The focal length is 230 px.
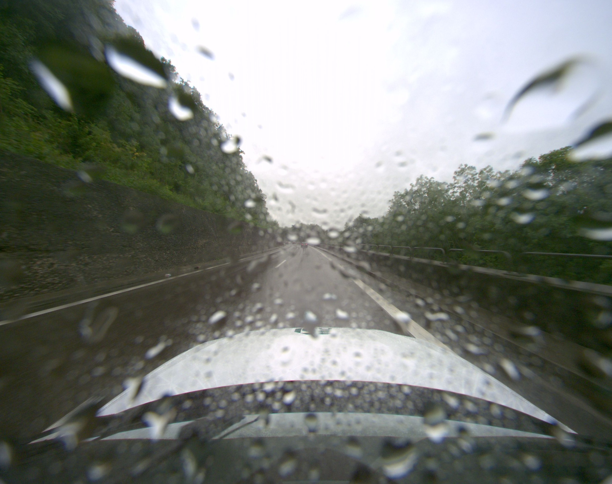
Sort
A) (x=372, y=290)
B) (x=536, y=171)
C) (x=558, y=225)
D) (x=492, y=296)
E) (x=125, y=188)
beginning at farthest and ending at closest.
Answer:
(x=536, y=171) > (x=558, y=225) > (x=125, y=188) > (x=372, y=290) > (x=492, y=296)

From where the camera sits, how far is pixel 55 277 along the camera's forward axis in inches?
273

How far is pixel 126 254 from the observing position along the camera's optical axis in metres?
9.72

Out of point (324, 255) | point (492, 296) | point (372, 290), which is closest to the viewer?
point (492, 296)

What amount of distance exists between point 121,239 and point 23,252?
3353 mm

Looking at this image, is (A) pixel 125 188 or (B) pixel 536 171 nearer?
(A) pixel 125 188

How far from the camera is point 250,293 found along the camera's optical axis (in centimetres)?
694

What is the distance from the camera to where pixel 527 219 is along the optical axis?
13112 millimetres

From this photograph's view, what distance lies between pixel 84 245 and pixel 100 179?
10.2 ft

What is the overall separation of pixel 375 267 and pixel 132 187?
13548mm

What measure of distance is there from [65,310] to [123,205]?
6477 millimetres

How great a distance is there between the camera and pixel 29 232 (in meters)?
6.57

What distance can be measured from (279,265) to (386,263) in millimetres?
7585

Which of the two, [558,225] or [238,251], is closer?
[558,225]

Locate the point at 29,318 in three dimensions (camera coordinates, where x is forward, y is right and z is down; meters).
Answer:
(4.78, -5.87, 1.60)

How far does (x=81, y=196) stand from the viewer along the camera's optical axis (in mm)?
8502

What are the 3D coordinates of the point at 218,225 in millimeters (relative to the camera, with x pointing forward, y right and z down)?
(20935, -8381, -1378)

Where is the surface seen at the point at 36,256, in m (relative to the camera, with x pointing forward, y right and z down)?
(6.61, -7.90, 0.45)

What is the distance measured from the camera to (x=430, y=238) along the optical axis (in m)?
32.9

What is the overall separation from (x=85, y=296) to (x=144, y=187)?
25.0 ft

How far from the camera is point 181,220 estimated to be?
14.9 meters

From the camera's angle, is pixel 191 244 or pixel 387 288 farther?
pixel 191 244

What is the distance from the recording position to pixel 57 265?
7.07 metres
